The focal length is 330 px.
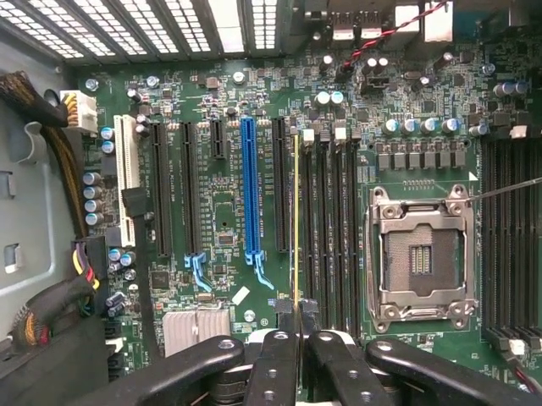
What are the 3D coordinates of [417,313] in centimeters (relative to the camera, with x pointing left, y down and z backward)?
(-10.2, 7.4, -23.1)

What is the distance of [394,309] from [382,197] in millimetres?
78

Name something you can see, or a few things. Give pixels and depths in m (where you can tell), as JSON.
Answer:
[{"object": "processor socket", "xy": [418, 259], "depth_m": 0.232}, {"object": "motherboard", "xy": [219, 254], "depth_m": 0.233}, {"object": "ram", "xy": [295, 220]}]

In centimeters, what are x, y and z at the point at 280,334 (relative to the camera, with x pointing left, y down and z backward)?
(-0.4, 4.3, -11.2)

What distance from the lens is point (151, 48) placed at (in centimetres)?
20.5

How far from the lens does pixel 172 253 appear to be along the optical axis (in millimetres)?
233

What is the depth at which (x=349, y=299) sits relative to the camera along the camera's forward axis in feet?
0.76

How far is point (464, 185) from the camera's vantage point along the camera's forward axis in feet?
0.76

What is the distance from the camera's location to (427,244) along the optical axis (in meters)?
0.23

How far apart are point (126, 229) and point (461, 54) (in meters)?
0.26

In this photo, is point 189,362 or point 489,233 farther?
point 489,233

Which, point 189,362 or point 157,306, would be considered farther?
point 157,306

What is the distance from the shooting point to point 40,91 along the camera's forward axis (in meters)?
0.20

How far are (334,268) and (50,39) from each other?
0.729ft

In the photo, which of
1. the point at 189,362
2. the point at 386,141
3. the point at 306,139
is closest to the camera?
the point at 189,362

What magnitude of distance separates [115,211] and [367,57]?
0.20 meters

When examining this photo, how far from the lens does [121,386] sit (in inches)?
3.11

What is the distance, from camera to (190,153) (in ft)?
0.72
